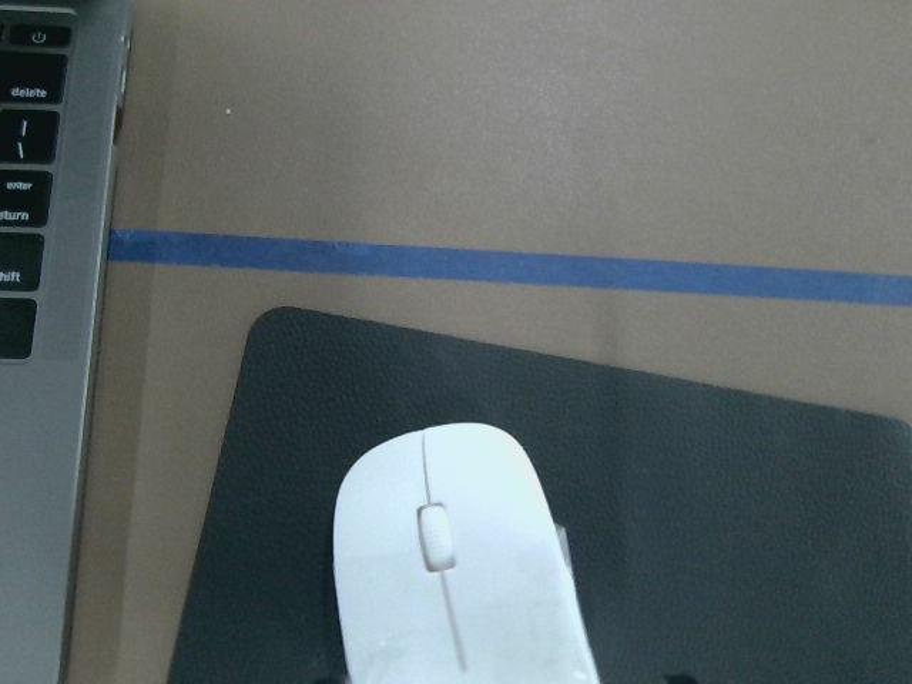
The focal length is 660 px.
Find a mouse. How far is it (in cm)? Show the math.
Position in the image: (453, 573)
Edge pixels: (334, 553), (565, 553)
Size in the image = 565 - 334 = 231 px
Real size ≈ 5.2 cm
Distance from the camera = focal length * real size / size in the image = 660 * 5.2 / 231 = 14.9 cm
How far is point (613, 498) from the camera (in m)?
0.19
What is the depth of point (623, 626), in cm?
18.6
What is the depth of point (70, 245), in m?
0.18
